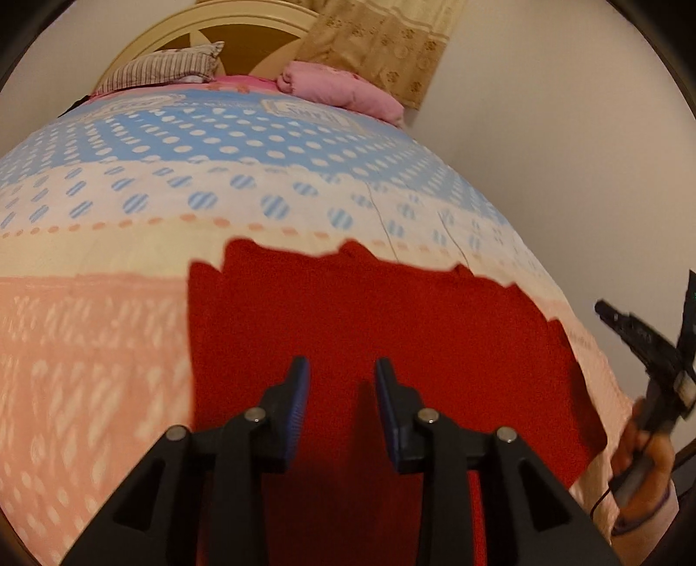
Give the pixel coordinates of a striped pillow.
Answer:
[165,69]

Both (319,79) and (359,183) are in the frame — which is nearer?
(359,183)

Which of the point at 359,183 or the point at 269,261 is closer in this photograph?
the point at 269,261

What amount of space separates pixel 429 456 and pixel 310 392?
2.98 inches

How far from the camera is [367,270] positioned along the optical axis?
0.652ft

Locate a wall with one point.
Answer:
(565,131)

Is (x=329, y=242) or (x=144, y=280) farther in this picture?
(x=329, y=242)

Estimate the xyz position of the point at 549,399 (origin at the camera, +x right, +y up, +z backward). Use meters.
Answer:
(0.195, -0.097, -0.176)

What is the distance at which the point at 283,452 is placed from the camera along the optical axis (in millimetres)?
65

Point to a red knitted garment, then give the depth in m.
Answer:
(369, 321), 0.169 m

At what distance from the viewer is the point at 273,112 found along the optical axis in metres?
0.500

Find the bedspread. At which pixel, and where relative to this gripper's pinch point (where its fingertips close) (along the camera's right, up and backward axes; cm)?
(131, 243), offset (-15.1, 7.3, -1.5)

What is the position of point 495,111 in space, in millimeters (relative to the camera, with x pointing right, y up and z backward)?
(980, 1166, -1151)

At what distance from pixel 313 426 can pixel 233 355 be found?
0.053 meters

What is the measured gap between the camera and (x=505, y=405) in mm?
159

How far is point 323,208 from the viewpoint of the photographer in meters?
0.249

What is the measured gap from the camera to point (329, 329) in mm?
154

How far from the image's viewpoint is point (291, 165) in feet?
0.993

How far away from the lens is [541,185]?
3.269ft

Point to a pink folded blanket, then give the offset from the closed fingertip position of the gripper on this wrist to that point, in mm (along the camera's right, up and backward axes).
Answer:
(343, 89), offset (12, 810, -644)

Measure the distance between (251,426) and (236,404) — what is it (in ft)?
0.157

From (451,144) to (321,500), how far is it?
6.482 ft
